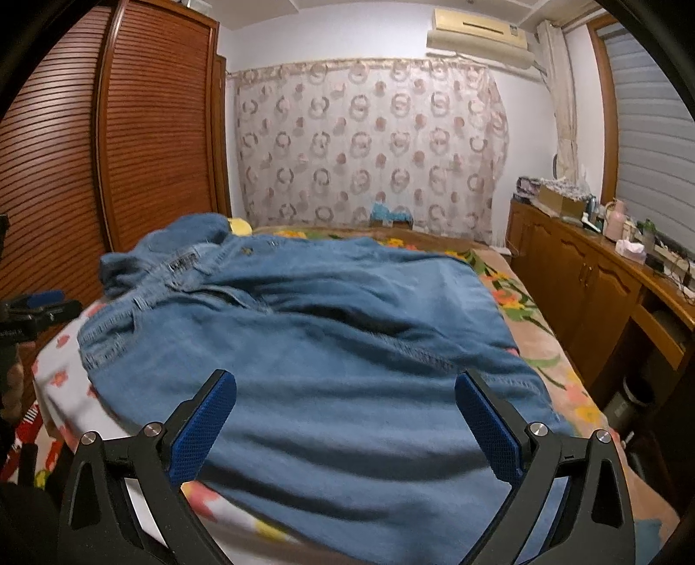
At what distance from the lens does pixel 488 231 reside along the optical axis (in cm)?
185.6

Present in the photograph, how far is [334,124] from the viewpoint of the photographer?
5.910 feet

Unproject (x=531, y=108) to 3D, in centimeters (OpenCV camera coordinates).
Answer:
(144.5, -146.4, 132.0)

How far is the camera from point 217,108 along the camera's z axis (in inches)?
45.75

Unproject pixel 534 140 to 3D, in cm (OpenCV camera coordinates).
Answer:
(146.6, -121.6, 143.8)

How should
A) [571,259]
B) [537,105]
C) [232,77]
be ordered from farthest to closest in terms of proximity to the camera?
[232,77] → [537,105] → [571,259]

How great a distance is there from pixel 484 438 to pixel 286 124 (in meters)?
2.345

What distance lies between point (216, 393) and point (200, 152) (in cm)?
150.0

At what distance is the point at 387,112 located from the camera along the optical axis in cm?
168.3

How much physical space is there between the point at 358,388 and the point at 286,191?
2.204m

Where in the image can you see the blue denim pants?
(330, 373)

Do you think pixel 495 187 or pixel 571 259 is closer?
pixel 571 259

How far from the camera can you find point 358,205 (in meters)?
2.074

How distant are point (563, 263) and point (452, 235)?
97.6cm

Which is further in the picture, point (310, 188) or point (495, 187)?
point (310, 188)

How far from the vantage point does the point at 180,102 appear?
884 millimetres

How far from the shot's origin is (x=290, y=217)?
2234 mm

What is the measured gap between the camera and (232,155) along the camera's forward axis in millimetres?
2013
